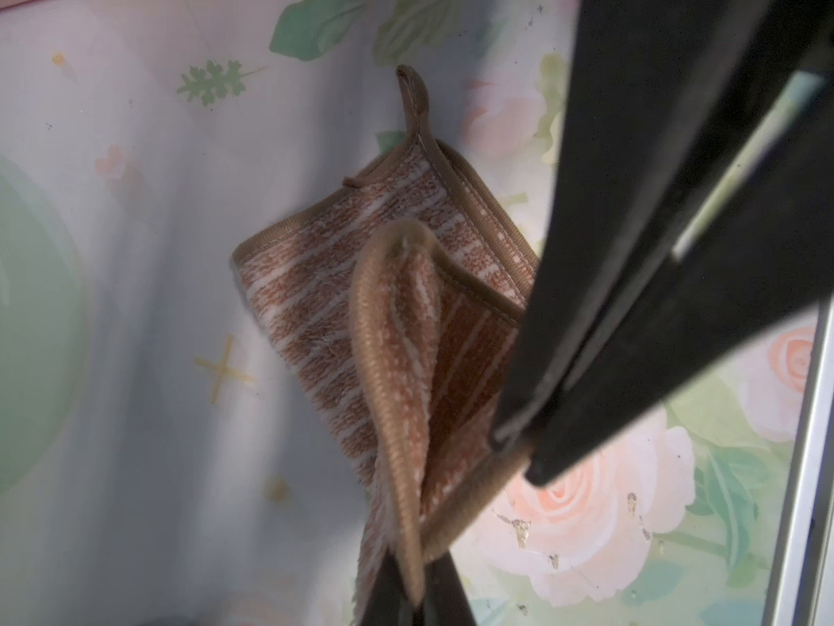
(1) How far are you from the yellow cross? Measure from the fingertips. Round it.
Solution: approximately 13 cm
